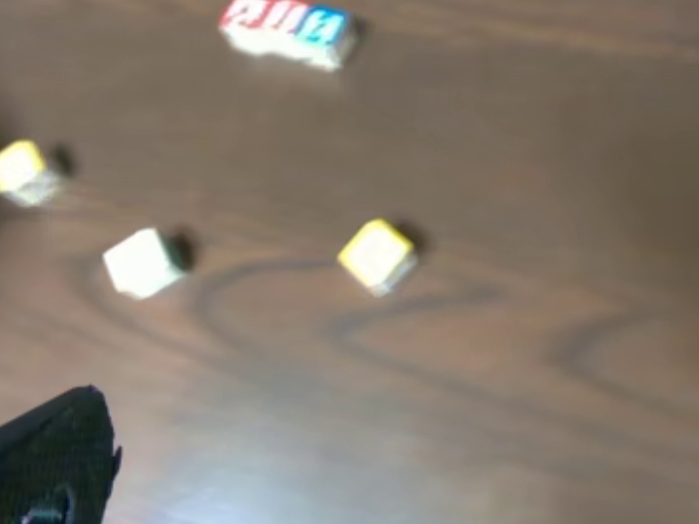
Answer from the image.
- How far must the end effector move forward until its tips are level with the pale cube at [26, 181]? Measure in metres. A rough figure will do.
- approx. 0.34 metres
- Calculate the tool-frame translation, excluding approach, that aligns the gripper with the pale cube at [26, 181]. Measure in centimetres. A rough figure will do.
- left 27 centimetres; down 10 centimetres
